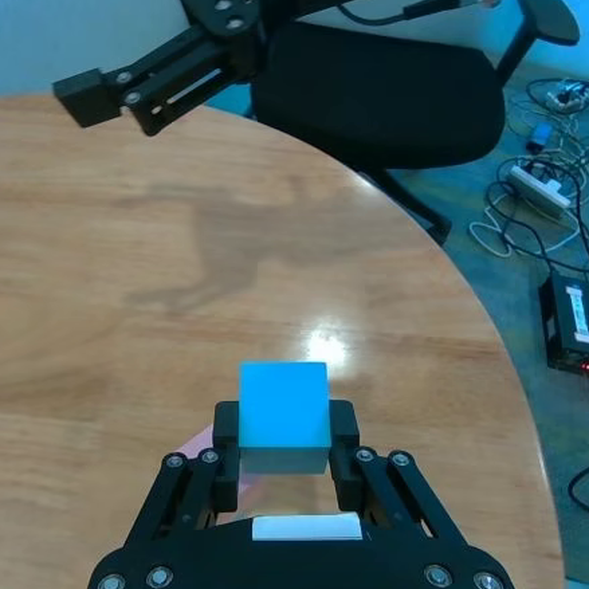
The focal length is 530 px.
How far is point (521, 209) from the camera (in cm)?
151.6
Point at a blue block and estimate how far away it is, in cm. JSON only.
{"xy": [286, 439], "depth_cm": 16.5}
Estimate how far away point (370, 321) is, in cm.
33.0
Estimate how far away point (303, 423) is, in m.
0.168
